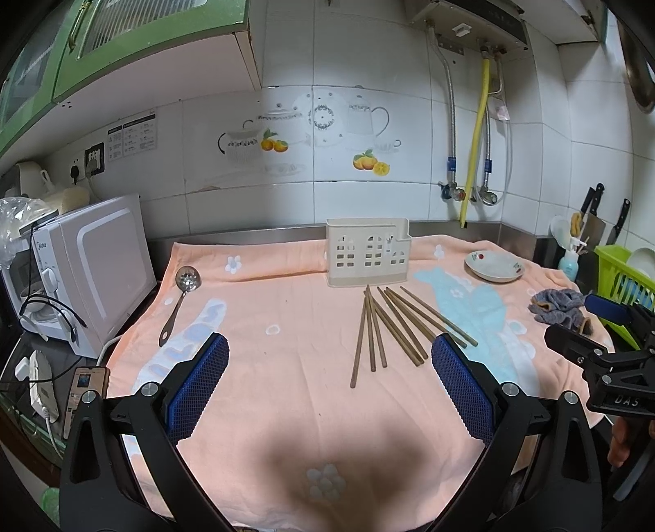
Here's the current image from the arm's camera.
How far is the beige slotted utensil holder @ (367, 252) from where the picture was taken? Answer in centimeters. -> 53.8 cm
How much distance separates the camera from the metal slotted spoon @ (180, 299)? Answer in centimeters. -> 49.7 cm
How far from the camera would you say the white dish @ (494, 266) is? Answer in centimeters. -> 62.8 cm
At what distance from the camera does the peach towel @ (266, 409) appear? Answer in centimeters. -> 26.3 cm
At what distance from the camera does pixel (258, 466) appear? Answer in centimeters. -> 18.9 cm
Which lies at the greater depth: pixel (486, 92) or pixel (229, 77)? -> pixel (486, 92)
